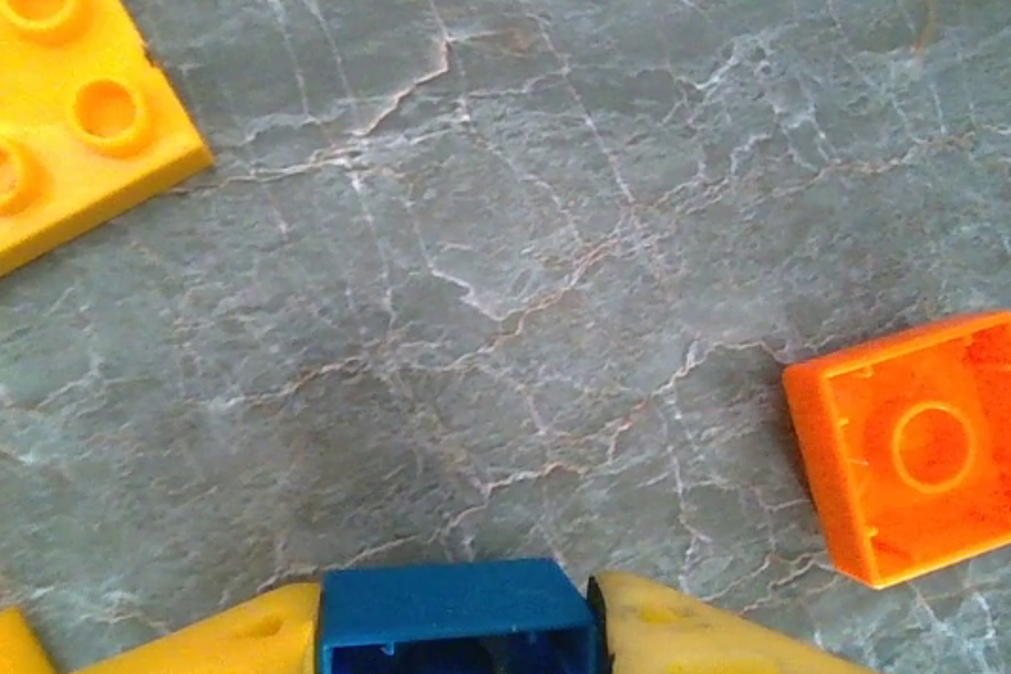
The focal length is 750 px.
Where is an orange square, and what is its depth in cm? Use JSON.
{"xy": [917, 423], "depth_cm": 10.7}
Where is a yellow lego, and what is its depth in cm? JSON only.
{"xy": [25, 120], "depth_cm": 9.2}
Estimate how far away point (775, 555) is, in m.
0.115
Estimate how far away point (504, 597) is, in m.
0.087
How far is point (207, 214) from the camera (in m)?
0.105
